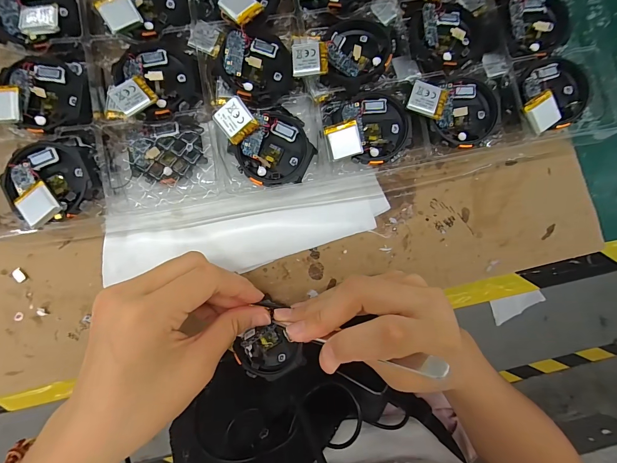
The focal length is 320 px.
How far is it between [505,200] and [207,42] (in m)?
0.26

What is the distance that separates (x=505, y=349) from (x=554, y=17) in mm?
1081

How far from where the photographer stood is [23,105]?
20.2 cm

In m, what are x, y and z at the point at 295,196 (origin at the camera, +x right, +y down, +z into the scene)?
(-0.010, -0.027, 0.239)

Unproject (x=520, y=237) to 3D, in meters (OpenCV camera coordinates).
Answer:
(0.169, 0.005, 0.252)

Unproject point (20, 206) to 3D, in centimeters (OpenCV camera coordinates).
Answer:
(-17.1, -1.5, 18.8)

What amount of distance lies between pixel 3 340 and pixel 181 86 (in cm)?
21.4

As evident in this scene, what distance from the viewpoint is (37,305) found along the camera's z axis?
0.731 ft

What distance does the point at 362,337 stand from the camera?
0.15 meters

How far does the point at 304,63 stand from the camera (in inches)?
8.14

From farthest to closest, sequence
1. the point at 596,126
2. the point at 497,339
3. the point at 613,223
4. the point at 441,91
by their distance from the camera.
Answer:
1. the point at 497,339
2. the point at 613,223
3. the point at 596,126
4. the point at 441,91

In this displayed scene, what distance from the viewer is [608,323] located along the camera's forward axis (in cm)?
106.7

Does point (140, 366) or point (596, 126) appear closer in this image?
point (140, 366)

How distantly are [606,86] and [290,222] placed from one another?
0.848 ft

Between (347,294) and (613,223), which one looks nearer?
(347,294)

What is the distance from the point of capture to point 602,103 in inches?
9.34

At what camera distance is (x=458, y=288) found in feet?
0.80

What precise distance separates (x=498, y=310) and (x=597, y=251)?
901mm

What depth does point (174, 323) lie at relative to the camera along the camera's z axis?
0.518ft

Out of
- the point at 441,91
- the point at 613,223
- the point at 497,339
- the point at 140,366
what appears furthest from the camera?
the point at 497,339

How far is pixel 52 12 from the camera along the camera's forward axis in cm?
20.6

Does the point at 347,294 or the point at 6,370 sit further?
the point at 6,370

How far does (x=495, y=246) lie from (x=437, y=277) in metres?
0.05
